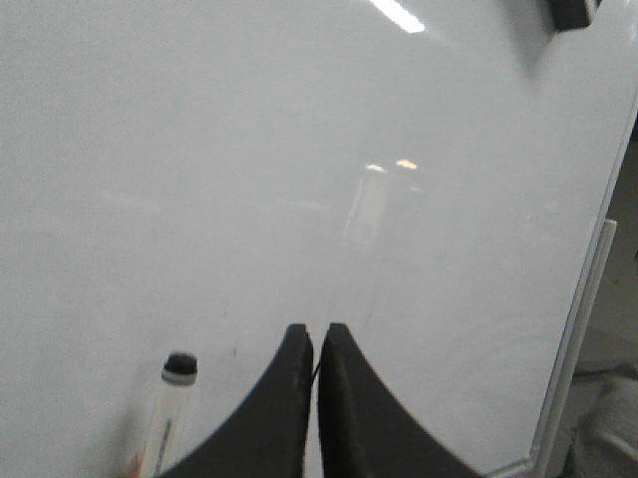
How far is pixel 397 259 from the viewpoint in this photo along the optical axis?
0.343 meters

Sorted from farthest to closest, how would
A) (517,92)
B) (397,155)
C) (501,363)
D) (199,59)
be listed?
(501,363) → (517,92) → (397,155) → (199,59)

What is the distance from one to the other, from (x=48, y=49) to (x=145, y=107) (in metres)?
0.039

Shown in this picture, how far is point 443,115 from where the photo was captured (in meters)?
0.345

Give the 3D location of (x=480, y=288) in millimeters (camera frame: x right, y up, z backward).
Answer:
(142, -61, -436)

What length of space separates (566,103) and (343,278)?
30.3 cm

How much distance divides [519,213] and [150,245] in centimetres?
35.0

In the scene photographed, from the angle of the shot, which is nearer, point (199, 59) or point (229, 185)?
point (199, 59)

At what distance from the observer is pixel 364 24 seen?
27.8cm

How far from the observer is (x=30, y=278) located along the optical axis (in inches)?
7.38

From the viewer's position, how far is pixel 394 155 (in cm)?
31.8

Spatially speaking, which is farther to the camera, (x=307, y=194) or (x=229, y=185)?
(x=307, y=194)

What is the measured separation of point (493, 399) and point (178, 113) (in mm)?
443

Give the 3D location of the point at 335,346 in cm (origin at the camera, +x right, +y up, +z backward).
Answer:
(0.3, -2.6, -9.9)

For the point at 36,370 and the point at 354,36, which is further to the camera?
the point at 354,36

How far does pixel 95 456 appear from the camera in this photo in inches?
8.56

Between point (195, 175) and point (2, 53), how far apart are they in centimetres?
8.5

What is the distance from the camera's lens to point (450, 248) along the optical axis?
1.269 feet

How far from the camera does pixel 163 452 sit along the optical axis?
0.215 m

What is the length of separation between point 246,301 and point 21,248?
10.9 centimetres

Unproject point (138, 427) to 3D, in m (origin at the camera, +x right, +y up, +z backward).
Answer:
(-0.084, -0.097, -0.230)

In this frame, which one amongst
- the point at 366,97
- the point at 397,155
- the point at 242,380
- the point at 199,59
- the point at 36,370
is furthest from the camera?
the point at 397,155

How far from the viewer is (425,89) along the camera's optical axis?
326 millimetres
